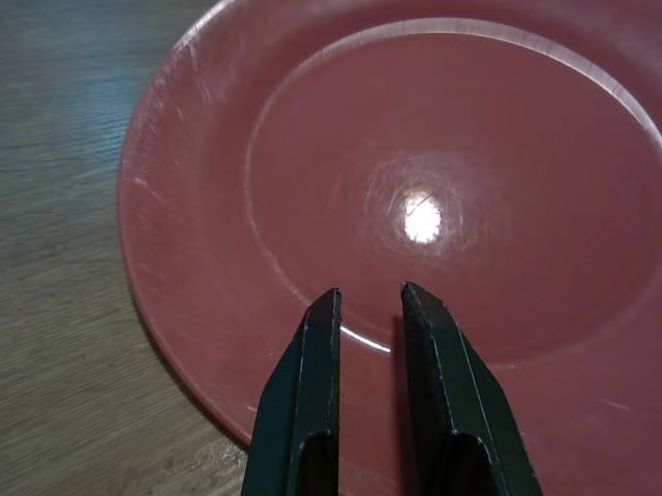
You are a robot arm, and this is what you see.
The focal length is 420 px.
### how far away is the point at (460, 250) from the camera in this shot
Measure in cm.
Its depth is about 12.5 centimetres.

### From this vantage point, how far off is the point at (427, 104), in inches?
5.9 inches, roughly.

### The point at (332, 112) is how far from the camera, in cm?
Maybe 14.7 centimetres.

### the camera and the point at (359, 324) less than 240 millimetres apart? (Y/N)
Y

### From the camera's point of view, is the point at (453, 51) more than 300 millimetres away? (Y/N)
N

